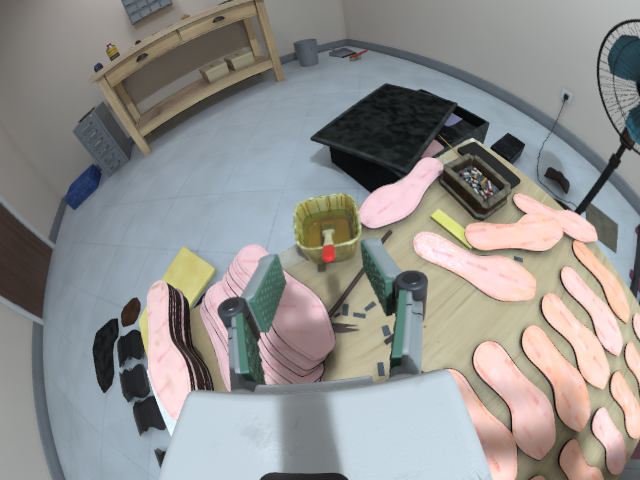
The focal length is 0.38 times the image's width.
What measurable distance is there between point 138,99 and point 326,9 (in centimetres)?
227.3

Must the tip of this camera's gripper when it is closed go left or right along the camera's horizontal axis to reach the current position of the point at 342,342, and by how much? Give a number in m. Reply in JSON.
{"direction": "right", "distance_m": 0.031}

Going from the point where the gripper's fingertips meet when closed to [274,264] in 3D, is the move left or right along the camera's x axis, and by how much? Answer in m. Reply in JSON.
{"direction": "left", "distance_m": 0.030}

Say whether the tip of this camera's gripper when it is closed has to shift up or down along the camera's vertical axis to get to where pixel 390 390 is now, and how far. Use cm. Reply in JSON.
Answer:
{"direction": "down", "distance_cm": 1.7}

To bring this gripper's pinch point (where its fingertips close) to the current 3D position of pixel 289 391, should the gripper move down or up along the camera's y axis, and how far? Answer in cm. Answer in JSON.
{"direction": "down", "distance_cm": 2.3}

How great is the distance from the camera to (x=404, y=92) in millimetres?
1071

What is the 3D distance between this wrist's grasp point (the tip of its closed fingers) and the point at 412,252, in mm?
280

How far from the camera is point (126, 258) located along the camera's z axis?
105.3 cm

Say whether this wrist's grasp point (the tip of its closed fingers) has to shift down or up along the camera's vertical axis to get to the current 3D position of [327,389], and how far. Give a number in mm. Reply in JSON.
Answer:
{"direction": "down", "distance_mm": 21}

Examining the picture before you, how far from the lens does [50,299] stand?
1.017 meters

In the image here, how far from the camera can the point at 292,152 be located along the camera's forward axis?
1240 mm

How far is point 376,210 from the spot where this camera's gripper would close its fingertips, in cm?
30.7

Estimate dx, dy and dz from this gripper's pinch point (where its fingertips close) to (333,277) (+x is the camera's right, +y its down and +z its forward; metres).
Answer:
(0.020, 0.041, 0.234)

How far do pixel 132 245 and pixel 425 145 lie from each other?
1.515 meters

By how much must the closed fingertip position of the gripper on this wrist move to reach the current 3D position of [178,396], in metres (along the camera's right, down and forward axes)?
(-0.201, 0.201, 0.100)

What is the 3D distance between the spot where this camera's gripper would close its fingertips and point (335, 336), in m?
0.220

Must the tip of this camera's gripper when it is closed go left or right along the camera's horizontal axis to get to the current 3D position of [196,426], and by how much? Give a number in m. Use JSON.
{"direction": "left", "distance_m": 0.033}

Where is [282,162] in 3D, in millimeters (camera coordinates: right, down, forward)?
(-192, -397, 1207)

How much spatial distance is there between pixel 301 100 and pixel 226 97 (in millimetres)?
907

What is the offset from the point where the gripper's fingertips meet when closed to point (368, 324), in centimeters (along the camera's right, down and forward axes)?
(7.0, 10.5, 18.4)
